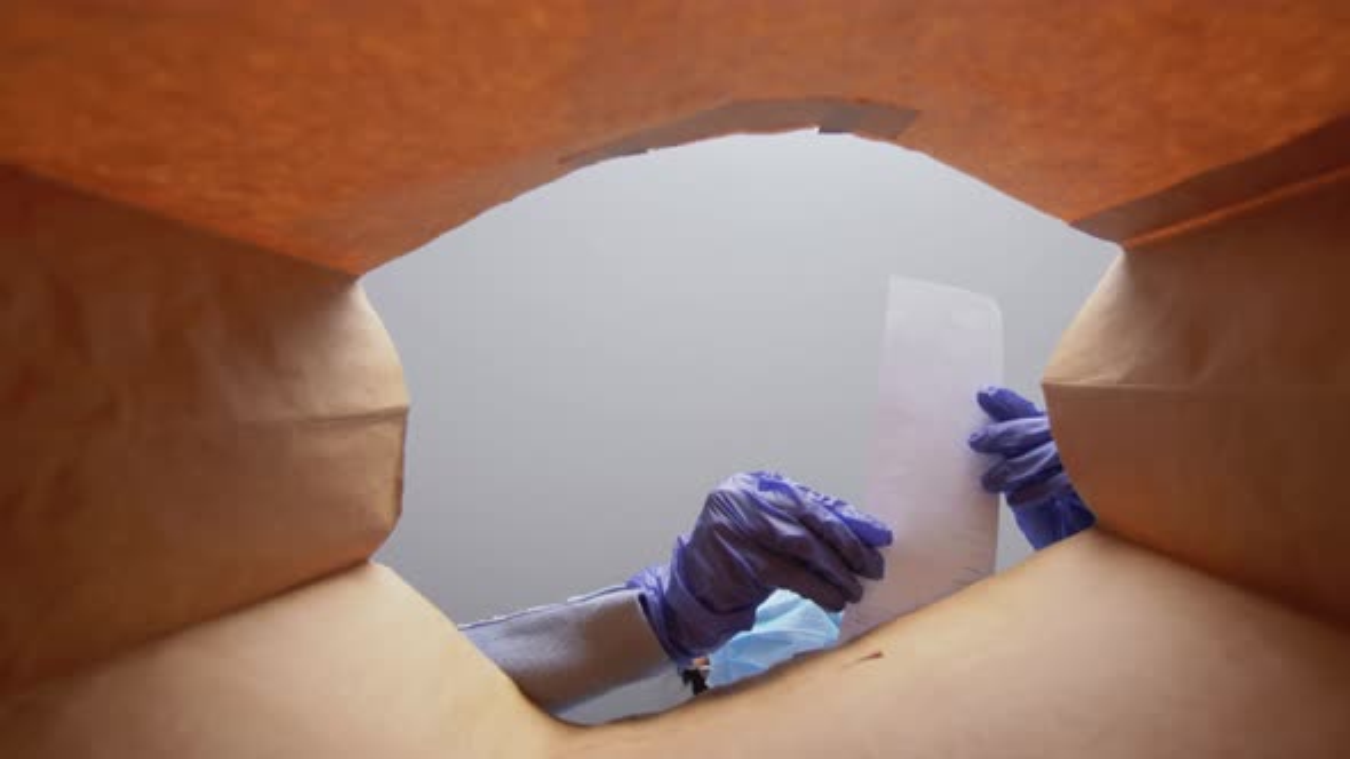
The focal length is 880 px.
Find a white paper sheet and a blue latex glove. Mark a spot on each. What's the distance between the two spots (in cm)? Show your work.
White paper sheet: at (932, 451), depth ≈ 50.0 cm
Blue latex glove: at (758, 561), depth ≈ 52.6 cm
Offset across the image ≈ 11.8 cm
Depth offset = 52.6 - 50.0 = 2.6 cm
Straight-line distance = sqrt(offset across the image^2 + depth offset^2) = sqrt(11.8^2 + 2.6^2) = 12.1 cm
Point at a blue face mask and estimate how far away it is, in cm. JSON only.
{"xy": [774, 638], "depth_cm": 67.5}
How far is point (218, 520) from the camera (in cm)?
31.3
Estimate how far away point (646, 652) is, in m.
0.533
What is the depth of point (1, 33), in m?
0.229
